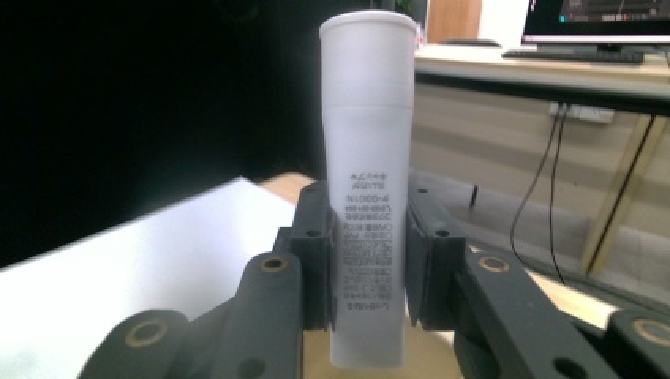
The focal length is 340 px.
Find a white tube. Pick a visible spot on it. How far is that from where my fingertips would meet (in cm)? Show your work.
Where the fingertips would meet: pixel (361, 208), depth ≈ 11.2 cm
White tube: pixel (365, 37), depth ≈ 8.0 cm
Forward = object depth - fingertip depth = 8.0 - 11.2 = -3.2 cm
Right of the fingertips ≈ -0.1 cm
Down from the fingertips ≈ -4.2 cm
Total distance = sqrt(forward^2 + right^2 + down^2) = sqrt((-3.2)^2 + (-0.1)^2 + (-4.2)^2) = 5.3 cm
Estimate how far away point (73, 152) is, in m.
0.510
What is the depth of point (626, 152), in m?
1.080
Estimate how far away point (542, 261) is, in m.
1.332
